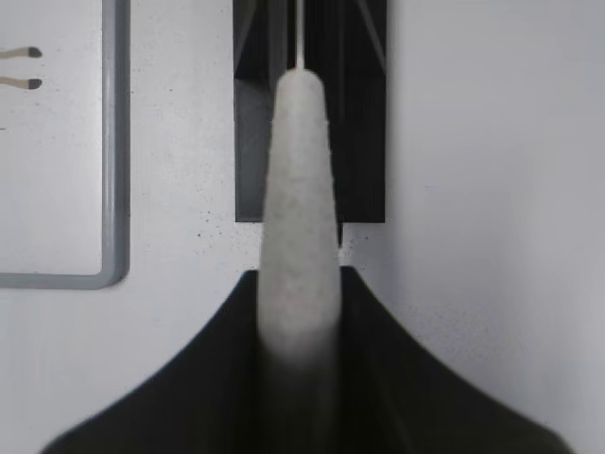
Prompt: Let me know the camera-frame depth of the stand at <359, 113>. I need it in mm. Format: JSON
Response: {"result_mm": 232}

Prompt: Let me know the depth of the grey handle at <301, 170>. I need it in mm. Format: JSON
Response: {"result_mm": 100}

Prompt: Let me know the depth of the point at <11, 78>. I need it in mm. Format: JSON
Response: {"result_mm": 233}

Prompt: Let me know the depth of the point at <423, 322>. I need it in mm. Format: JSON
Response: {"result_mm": 243}

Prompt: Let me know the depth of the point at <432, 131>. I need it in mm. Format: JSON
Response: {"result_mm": 237}

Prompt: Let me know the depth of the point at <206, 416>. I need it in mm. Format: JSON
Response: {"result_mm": 62}

